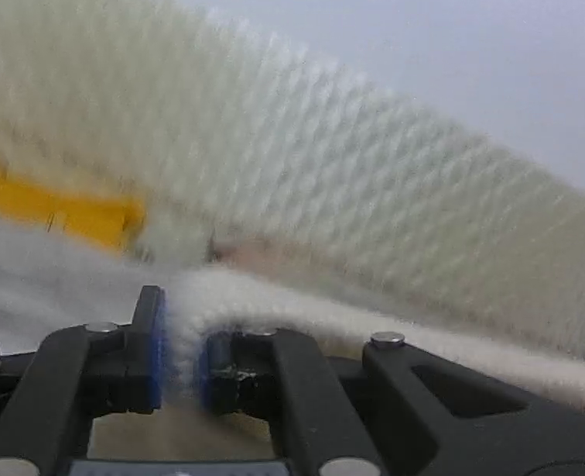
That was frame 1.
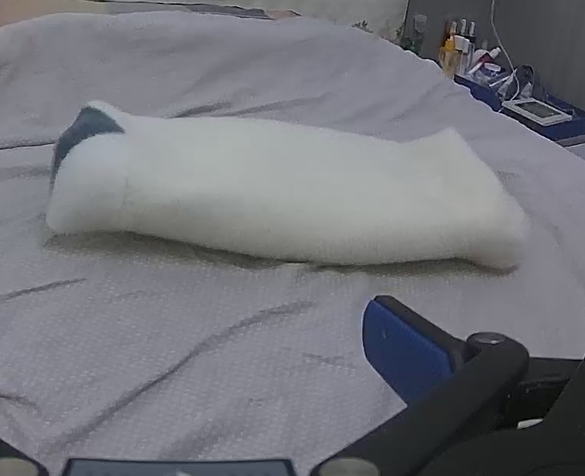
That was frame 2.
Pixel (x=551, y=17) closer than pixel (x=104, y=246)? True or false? false
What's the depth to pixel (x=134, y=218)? ~0.49m
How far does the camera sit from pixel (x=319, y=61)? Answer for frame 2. ~0.91m
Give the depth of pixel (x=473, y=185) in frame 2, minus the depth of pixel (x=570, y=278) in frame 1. -0.76m
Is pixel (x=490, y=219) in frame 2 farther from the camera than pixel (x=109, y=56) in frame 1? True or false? false
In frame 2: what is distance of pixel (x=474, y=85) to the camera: ~1.35m
